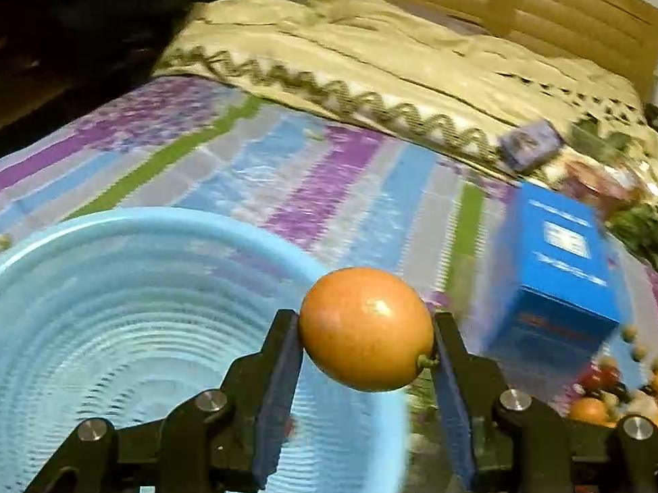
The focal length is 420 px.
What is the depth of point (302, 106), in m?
0.834
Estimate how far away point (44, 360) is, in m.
0.270
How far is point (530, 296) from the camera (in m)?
0.247
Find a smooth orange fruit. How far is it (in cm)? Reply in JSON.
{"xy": [366, 339], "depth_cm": 10.1}
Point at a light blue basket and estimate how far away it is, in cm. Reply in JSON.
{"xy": [101, 329], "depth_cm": 32.7}
